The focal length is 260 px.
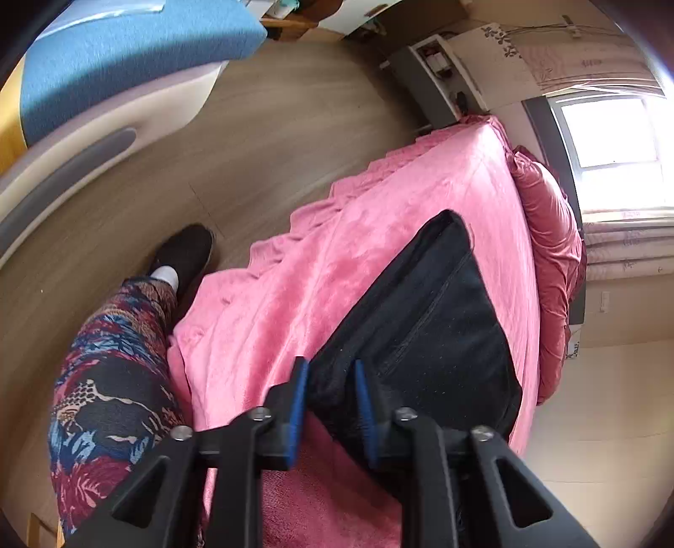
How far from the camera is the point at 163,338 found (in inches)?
9.67

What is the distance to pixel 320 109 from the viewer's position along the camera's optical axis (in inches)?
29.85

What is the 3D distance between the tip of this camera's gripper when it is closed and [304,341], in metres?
0.03

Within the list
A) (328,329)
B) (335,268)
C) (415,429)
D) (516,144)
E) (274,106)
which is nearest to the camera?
(415,429)

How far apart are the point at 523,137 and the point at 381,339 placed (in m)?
1.82

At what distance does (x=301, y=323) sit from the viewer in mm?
161

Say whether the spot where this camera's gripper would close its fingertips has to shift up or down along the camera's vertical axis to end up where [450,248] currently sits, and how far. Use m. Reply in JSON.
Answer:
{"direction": "up", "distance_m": 0.072}

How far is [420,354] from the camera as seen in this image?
0.16 meters

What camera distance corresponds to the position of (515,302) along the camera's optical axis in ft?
1.46

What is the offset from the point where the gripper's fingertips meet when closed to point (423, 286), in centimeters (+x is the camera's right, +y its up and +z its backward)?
(6.3, 4.0, -3.9)

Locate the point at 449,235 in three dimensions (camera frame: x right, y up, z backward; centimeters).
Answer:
(10.1, 5.0, -20.1)

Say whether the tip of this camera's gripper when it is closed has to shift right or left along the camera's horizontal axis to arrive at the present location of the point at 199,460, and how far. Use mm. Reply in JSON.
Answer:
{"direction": "left", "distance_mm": 40}

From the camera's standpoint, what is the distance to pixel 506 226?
1.548ft

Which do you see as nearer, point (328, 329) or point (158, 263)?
point (328, 329)

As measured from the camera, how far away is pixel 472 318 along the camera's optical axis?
202 millimetres

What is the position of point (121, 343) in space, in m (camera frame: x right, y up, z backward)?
(-0.149, -0.035, -0.137)

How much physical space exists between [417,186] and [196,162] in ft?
1.64

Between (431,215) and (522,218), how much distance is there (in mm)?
823

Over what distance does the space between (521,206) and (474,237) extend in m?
0.82

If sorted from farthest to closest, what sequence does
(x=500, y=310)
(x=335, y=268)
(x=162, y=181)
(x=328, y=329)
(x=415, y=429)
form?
(x=162, y=181) → (x=500, y=310) → (x=335, y=268) → (x=328, y=329) → (x=415, y=429)

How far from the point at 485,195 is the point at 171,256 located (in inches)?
22.92

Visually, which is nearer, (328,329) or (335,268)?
(328,329)

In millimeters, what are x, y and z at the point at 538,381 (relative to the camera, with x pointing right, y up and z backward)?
(1290, -540, -1152)

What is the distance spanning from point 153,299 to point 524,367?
0.82m

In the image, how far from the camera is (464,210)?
29.3 cm

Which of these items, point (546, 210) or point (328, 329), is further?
point (546, 210)

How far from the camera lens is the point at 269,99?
0.62 meters
